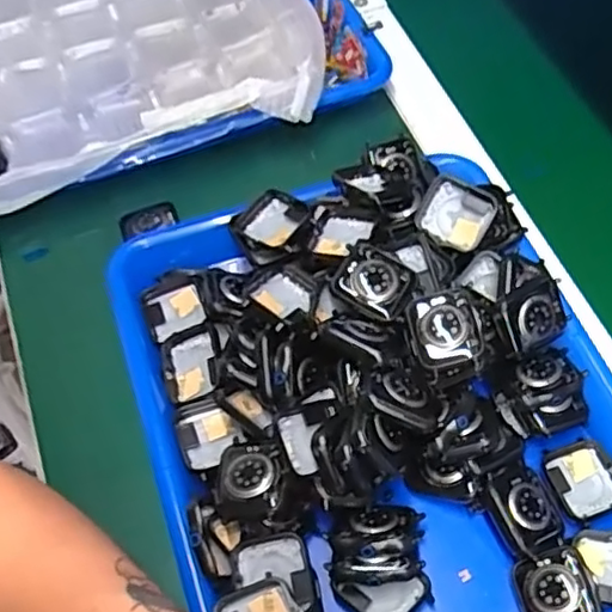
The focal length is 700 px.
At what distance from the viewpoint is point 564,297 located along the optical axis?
15.23 inches

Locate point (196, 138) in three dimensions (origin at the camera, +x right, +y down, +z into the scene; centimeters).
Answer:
(-6.7, -10.3, 50.9)

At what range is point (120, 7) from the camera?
23.31 inches

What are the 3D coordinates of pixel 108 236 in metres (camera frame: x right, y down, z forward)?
(-0.129, -0.039, 0.515)

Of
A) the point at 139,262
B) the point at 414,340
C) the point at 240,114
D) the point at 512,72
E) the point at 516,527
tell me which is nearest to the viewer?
the point at 516,527

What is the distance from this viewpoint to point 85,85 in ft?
1.779

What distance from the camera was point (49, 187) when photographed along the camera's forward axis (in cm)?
48.9

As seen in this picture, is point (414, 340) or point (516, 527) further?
point (414, 340)

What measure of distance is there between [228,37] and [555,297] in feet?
1.059

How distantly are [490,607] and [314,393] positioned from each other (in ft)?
0.473

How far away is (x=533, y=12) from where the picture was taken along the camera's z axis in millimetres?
771

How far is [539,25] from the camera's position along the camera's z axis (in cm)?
78.5

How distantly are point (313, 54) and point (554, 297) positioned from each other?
24.5 cm

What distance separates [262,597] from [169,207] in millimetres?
294

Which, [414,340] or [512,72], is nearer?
[414,340]

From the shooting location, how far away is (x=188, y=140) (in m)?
0.509

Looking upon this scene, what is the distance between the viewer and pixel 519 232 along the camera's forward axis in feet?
1.394

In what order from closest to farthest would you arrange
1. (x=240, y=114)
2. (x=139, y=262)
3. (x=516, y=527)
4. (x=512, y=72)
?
(x=516, y=527) < (x=139, y=262) < (x=240, y=114) < (x=512, y=72)

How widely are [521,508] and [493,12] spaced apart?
584 millimetres

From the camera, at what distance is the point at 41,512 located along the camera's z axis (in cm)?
31.8

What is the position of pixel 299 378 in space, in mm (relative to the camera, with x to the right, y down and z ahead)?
(-1, 42, 376)

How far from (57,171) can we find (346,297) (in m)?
0.216
